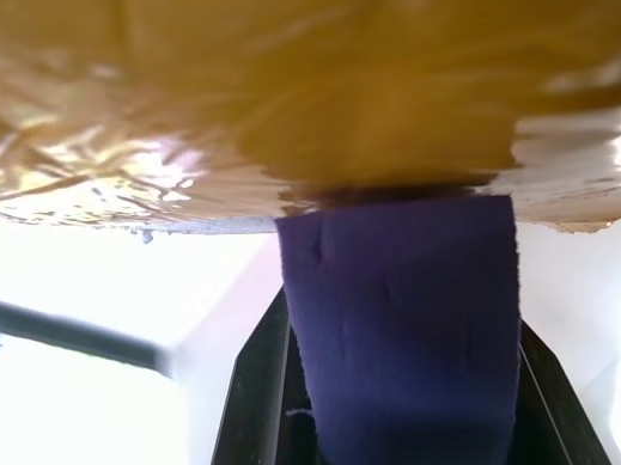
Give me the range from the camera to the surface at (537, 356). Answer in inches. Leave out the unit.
2.7
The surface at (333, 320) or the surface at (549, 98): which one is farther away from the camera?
surface at (333, 320)
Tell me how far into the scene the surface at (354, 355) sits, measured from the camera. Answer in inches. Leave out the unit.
2.3
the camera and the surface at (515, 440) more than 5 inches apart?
no
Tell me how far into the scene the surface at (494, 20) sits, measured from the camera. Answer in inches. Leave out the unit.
1.1
